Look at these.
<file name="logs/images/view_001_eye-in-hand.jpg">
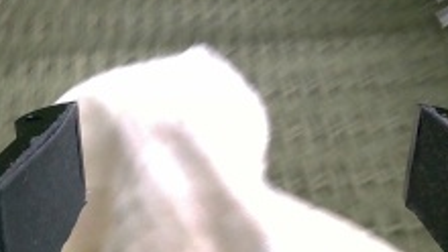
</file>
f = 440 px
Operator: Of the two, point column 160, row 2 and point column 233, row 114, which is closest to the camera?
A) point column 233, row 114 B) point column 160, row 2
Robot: A
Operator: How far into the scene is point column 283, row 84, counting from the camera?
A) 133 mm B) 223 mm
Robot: B
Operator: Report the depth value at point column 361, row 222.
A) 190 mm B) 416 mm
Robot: A
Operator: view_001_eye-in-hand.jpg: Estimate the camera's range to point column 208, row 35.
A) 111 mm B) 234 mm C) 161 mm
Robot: B
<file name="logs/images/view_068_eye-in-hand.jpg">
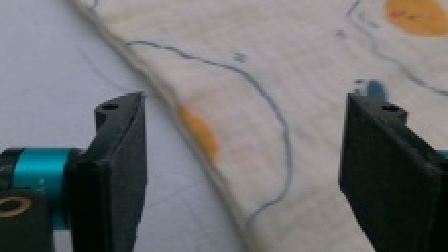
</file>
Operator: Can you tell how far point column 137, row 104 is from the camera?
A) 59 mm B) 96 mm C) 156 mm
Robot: B
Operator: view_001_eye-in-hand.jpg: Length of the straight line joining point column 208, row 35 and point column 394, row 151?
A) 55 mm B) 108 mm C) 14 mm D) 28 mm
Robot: B
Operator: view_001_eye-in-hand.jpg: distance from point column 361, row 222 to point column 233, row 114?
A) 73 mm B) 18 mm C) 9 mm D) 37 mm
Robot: A
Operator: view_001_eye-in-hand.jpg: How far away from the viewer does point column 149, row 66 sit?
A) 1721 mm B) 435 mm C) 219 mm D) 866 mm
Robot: C
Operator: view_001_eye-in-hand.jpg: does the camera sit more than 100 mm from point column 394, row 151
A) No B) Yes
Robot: B
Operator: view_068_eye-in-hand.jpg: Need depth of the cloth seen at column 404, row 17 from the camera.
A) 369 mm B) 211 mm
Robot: B
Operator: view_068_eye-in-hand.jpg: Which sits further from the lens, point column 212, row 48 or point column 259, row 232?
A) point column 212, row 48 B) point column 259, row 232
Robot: A
